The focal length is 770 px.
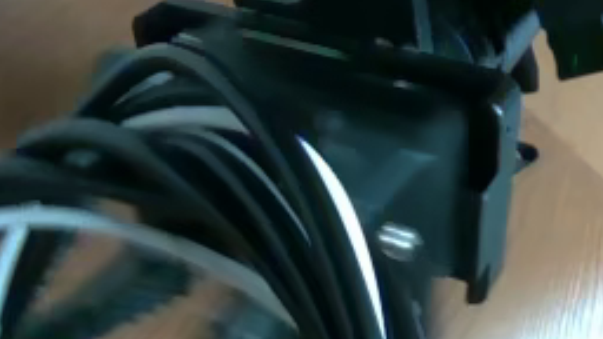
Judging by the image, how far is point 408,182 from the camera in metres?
0.159

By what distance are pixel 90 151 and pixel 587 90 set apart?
0.803 metres

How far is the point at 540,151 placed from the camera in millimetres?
838

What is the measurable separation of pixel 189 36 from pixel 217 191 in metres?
0.088

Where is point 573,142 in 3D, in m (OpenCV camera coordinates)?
(0.326, -0.033, 0.884)

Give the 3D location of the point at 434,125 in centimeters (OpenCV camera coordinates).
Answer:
(2.9, -0.9, 16.1)

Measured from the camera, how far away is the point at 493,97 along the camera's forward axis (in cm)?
16.0

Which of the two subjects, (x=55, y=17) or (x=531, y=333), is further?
(x=531, y=333)

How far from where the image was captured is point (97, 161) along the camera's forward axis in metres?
0.140

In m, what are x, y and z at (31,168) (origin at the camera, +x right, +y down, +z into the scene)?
(-0.046, 0.000, 0.139)

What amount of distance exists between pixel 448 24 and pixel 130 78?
0.278 ft

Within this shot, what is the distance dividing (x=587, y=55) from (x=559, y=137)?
71.9cm

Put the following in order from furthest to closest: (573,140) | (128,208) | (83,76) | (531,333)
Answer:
(573,140), (531,333), (83,76), (128,208)

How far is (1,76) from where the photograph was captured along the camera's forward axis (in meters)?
0.500

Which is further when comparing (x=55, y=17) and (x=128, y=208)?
(x=55, y=17)

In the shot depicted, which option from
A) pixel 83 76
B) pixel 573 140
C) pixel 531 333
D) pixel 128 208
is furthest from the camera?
pixel 573 140

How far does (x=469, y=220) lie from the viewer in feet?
0.574

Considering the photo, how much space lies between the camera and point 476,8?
0.214 meters

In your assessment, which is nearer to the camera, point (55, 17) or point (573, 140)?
point (55, 17)

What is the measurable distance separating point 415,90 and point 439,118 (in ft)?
0.033

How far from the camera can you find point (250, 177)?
0.115 metres

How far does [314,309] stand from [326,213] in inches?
0.50

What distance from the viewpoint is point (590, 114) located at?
2.821 ft
